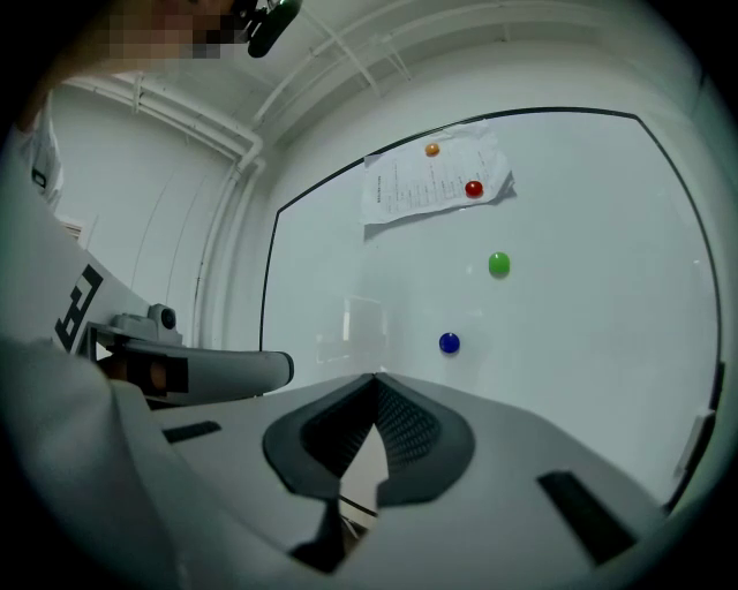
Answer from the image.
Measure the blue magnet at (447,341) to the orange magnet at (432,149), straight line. 15.0 inches
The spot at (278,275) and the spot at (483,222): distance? 22.2 inches
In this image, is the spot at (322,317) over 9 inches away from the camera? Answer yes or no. yes
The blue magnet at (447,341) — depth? 9.2 inches
